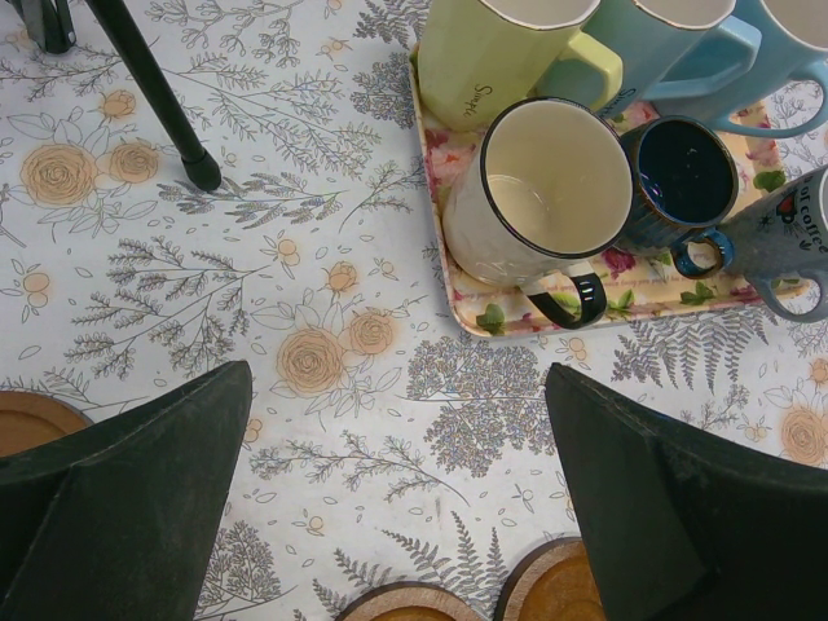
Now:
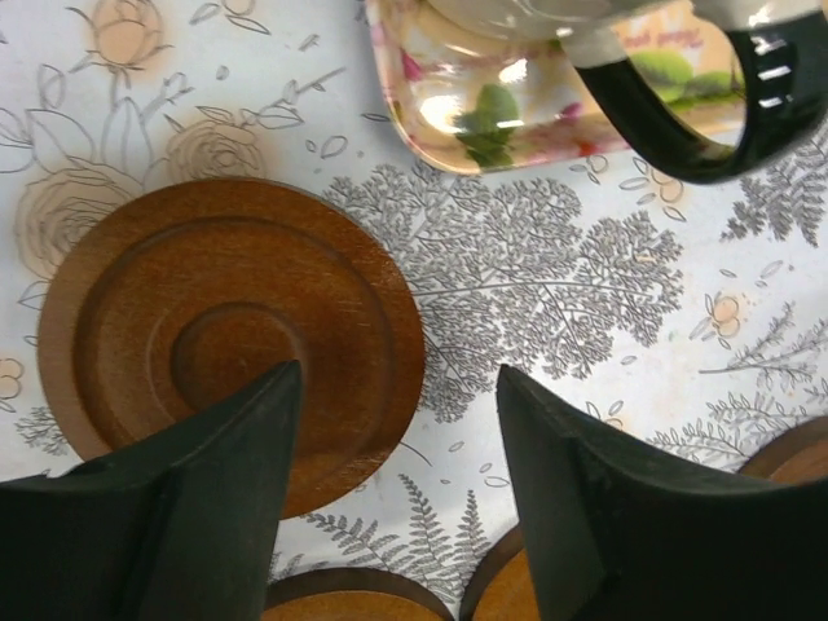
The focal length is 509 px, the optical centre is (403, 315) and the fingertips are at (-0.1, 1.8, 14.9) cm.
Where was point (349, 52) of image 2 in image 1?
[430, 289]
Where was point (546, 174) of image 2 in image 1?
[519, 343]
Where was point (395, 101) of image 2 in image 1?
[454, 306]
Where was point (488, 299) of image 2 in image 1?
[496, 405]
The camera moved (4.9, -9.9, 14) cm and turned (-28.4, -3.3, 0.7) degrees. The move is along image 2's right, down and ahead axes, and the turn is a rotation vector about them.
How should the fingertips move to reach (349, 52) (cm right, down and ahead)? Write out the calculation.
In image 1: (430, 289)
Lens distortion: small
Without the rotation = (430, 289) rotated by (28.4, 3.3, -0.7) degrees = (465, 4)
Shift in x = 465 - 349 = 116 px
Pixels from centre = 465 - 403 = 62 px
Depth = (focal length · move right - pixels from centre · move ahead) / shift = (509 · 4.9 - 62 · 14) / 116 = (2494.1 - 868) / 116 = 1626.1 / 116 = 14.0 cm
Right of the camera = (x - centre x) · depth / focal length = (349 - 403) · 14.0 / 509 = -1.5 cm
Down from the camera = (y - centre y) · depth / focal length = (52 - 315) · 14.0 / 509 = -7.2 cm
From the fingertips = (right, down, depth) - fingertips = (-1.5, -7.2, 14.0) - (-0.1, 1.8, 14.9) = (-1.4, -9.0, -0.9) cm
Would the fingertips close on that exact spot? no
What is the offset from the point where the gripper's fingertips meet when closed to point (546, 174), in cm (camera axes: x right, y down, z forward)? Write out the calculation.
In image 1: (519, 343)
Lens distortion: small
Without the rotation = (519, 343) rotated by (28.4, 3.3, -0.7) degrees = (564, 71)
Shift in y = 71 - 174 = -103 px
Pixels from centre = 71 - 315 = -244 px
Depth = (focal length · move down - pixels from centre · move ahead) / shift = (509 · (-9.9) - (-244) · 14) / (-103) = (-5039.1 - (-3416)) / (-103) = -1623.1 / (-103) = 15.8 cm
Right of the camera = (x - centre x) · depth / focal length = (546 - 403) · 15.8 / 509 = 4.4 cm
Down from the camera = (y - centre y) · depth / focal length = (174 - 315) · 15.8 / 509 = -4.4 cm
From the fingertips = (right, down, depth) - fingertips = (4.4, -4.4, 15.8) - (-0.1, 1.8, 14.9) = (4.5, -6.2, 0.9) cm
Would the fingertips close on that exact spot? no
